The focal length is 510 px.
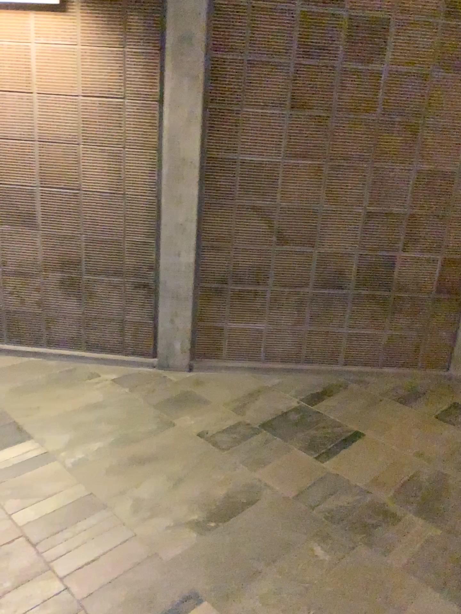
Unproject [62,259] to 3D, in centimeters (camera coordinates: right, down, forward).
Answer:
(-101, -25, 308)

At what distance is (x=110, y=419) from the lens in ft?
8.56

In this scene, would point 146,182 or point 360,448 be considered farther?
point 146,182

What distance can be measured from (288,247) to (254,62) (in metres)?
1.03

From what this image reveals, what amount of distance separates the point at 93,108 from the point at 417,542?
2.61m

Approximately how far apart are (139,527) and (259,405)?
1132 millimetres

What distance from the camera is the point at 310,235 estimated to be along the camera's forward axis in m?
3.02

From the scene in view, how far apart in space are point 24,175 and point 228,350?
1594 mm

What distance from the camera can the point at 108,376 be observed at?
10.1ft

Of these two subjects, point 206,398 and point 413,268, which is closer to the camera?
point 206,398

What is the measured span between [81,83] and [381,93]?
64.6 inches

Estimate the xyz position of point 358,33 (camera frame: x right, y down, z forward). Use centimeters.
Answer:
(68, -141, 270)

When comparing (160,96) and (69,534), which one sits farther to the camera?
(160,96)

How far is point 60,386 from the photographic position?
2918 millimetres

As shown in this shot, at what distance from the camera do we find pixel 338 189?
116 inches

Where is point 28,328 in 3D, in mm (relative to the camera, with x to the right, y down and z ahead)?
(-1270, 179, 3232)

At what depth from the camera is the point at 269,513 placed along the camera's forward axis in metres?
2.03

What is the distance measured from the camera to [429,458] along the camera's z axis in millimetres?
2484

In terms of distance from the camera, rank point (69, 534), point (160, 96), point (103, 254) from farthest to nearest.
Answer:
point (103, 254)
point (160, 96)
point (69, 534)

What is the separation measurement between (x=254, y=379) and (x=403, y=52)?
2.03m

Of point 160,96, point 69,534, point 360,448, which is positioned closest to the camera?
point 69,534

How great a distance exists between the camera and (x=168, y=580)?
1.68 meters

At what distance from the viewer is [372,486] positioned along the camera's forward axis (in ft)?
7.34
